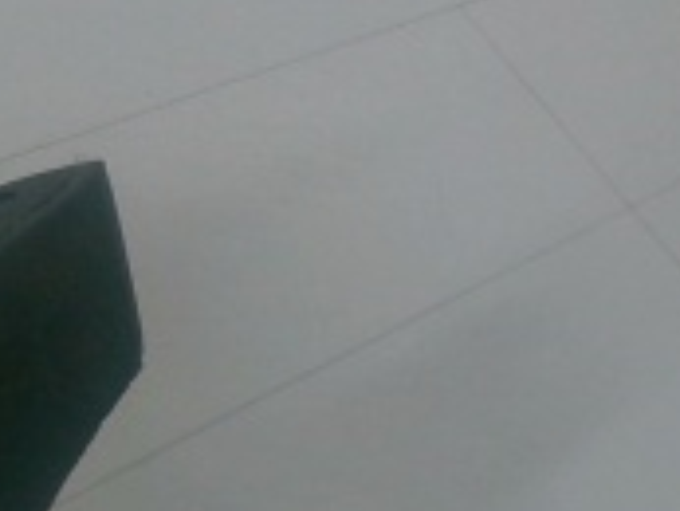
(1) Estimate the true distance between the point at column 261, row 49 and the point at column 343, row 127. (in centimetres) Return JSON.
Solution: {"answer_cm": 3.9}
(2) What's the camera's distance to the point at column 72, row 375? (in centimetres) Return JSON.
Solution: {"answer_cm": 8.1}
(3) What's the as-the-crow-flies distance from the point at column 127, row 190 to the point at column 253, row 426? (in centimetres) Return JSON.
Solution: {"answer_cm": 7.6}
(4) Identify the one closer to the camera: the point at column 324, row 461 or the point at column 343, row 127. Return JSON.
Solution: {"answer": "point at column 324, row 461"}
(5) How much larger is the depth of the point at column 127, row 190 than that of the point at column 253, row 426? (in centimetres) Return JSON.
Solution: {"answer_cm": 3.5}
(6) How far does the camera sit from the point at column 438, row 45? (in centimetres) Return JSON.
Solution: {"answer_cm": 27.3}
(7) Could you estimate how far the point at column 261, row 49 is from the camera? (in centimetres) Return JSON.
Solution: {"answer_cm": 26.9}
